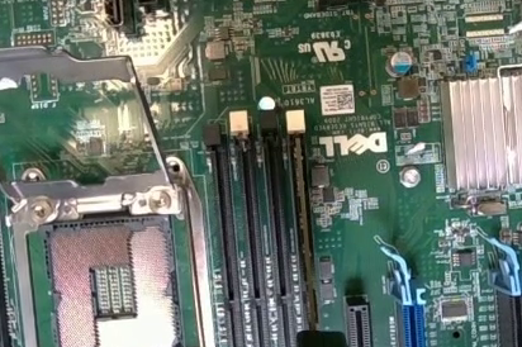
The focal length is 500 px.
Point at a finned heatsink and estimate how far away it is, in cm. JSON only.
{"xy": [504, 127], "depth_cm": 18.8}
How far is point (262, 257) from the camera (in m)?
0.20
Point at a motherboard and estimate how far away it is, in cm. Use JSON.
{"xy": [180, 146], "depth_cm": 20.0}
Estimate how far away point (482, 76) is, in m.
0.20
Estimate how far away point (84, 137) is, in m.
0.20
